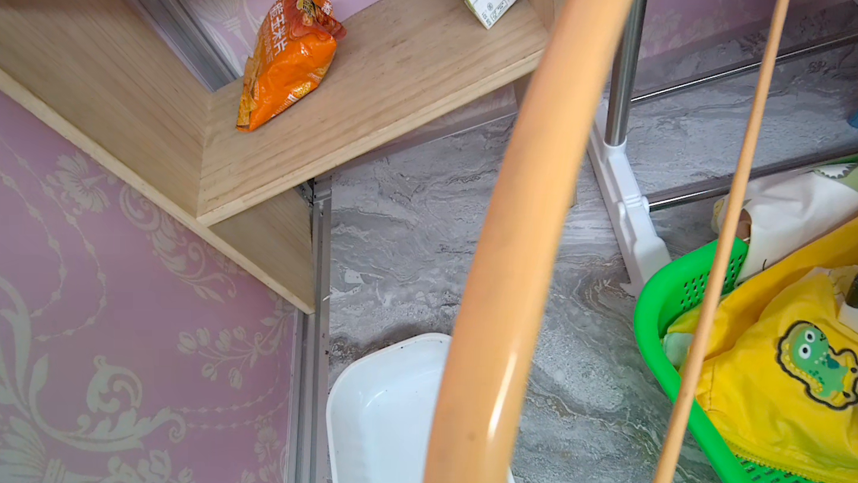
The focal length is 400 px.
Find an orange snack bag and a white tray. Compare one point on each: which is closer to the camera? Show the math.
Orange snack bag: at (300, 32), depth ≈ 37.3 cm
White tray: at (383, 396), depth ≈ 47.0 cm
Depths: 37.3 < 47.0
Answer: orange snack bag
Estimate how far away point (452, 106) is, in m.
0.360
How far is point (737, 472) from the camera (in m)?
0.275
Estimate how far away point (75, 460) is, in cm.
29.6
